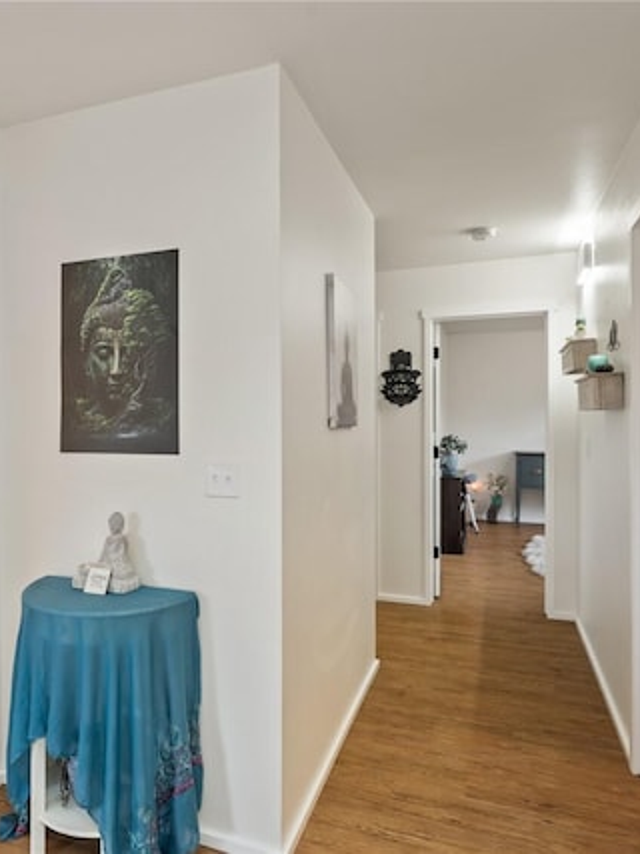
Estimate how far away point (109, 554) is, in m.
1.923
